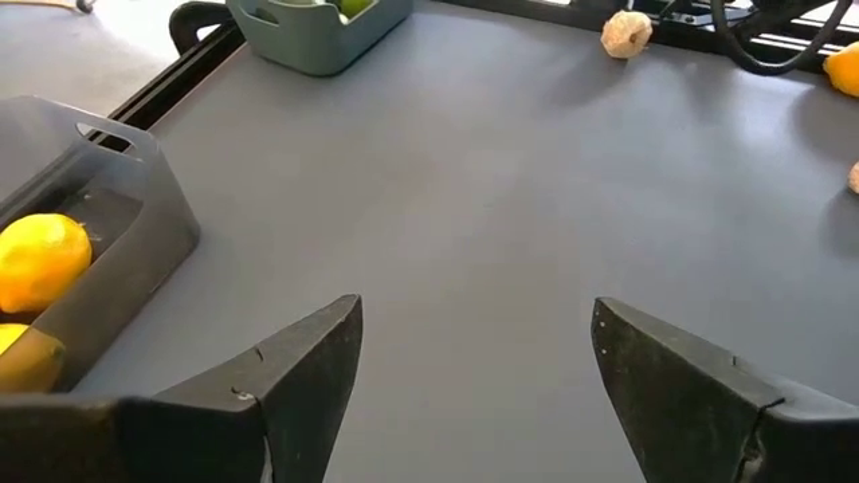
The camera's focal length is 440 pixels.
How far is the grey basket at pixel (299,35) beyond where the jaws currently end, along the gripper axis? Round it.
The grey basket at pixel (299,35) is 34 centimetres ahead.
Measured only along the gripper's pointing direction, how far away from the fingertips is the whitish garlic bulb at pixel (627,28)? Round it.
Roughly 37 centimetres.
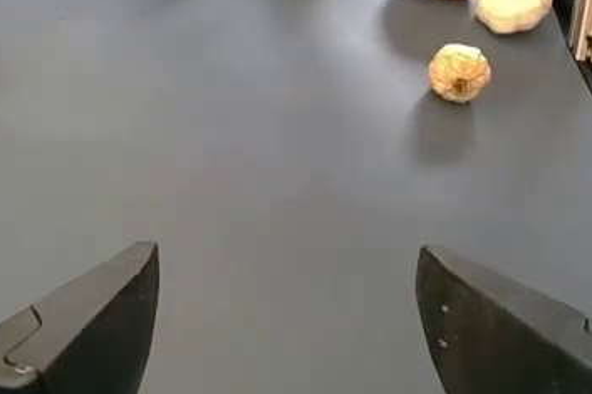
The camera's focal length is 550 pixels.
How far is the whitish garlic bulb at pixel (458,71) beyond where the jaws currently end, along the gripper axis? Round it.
The whitish garlic bulb at pixel (458,71) is 27 centimetres ahead.
